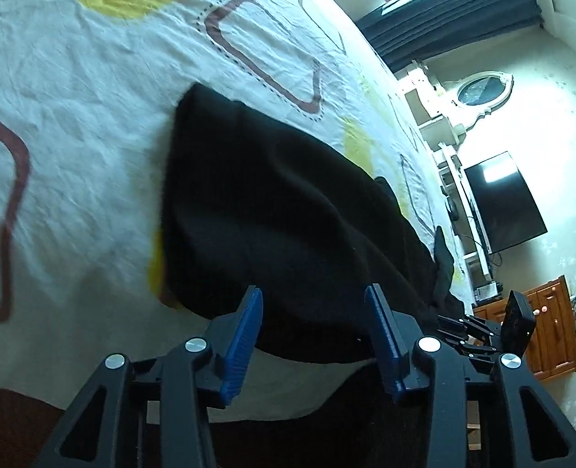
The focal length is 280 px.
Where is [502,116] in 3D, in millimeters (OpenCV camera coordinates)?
(2247, -1237, 2149)

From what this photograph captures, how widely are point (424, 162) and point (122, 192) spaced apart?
122.1 centimetres

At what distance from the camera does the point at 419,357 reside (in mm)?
72

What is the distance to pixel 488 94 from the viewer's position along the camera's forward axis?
2295mm

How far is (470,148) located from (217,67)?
2932 mm

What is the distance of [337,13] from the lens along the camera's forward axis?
996 millimetres

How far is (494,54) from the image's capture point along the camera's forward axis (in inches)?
92.99

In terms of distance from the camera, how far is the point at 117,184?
0.433 ft

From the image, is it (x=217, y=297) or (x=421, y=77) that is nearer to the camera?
(x=217, y=297)

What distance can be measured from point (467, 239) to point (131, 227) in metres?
2.255

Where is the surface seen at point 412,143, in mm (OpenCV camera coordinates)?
(497, -363, 1017)

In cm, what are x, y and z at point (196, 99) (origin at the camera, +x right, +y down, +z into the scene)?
(-6.4, -9.0, 17.0)

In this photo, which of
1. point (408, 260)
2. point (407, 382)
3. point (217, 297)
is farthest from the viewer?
point (408, 260)

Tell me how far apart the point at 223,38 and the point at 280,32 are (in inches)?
7.41

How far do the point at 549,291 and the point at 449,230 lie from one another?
1088mm

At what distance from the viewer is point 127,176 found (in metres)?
0.138

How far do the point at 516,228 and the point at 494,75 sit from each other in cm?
208.0

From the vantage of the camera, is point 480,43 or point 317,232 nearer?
point 317,232

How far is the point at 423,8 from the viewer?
215.3 cm

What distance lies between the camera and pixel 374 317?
10.0 centimetres

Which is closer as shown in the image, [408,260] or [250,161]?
[250,161]

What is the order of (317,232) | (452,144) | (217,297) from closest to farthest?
(217,297)
(317,232)
(452,144)

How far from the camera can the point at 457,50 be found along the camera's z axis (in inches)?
103.24
